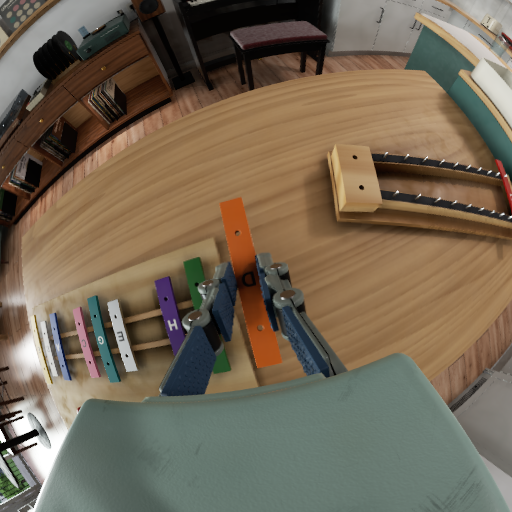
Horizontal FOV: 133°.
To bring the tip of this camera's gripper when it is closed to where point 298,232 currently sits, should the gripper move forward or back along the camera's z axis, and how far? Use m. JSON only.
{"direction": "forward", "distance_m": 0.110}

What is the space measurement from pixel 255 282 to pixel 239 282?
14mm

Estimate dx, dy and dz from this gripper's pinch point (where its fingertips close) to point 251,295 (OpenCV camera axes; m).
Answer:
(0.004, 0.014, 0.017)

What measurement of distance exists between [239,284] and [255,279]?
0.01 meters

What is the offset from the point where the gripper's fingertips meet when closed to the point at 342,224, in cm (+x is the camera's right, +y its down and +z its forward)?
(12.2, -6.1, 10.6)

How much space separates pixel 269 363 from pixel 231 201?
151 mm

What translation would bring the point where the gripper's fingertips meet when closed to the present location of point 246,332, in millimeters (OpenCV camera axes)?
(-4, 76, 96)

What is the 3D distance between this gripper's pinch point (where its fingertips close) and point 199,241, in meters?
0.14

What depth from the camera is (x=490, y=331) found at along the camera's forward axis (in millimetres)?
866

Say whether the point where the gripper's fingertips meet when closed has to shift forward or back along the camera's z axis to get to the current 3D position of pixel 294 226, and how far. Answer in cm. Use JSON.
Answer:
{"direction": "forward", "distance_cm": 11.1}

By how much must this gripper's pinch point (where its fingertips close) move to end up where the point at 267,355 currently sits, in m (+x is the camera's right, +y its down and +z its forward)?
(0.017, 0.065, 0.006)

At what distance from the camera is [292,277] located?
0.27 m

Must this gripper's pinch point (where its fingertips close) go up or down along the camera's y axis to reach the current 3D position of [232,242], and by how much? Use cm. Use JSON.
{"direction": "up", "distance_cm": 3.2}

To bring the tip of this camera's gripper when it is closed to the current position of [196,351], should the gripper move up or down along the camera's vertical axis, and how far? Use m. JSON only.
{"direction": "down", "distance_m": 0.025}

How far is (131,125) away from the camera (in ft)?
4.53

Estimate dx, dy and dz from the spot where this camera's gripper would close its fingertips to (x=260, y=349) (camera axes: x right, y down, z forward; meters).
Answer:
(0.011, 0.060, 0.007)

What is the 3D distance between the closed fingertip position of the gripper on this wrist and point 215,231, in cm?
13.9

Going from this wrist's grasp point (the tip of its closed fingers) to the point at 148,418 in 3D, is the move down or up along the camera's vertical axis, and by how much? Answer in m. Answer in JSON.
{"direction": "down", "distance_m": 0.019}

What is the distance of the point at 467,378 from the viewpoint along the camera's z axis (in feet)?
2.75

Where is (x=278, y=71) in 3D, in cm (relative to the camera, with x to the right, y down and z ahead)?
(18.2, -148.9, 133.7)
